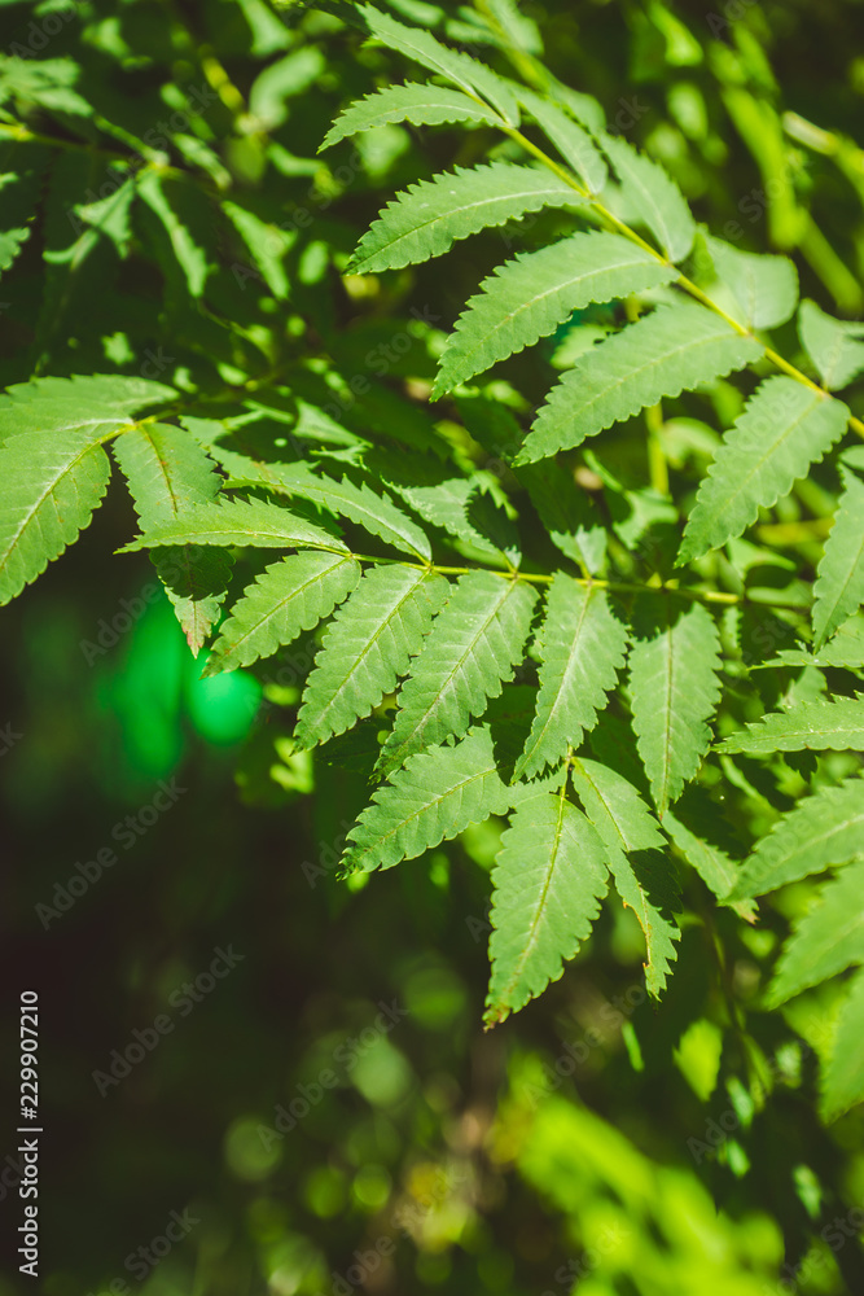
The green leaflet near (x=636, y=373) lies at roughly 0.19m from the camera.
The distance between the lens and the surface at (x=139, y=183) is 0.23m.
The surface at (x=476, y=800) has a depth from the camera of 0.17m.
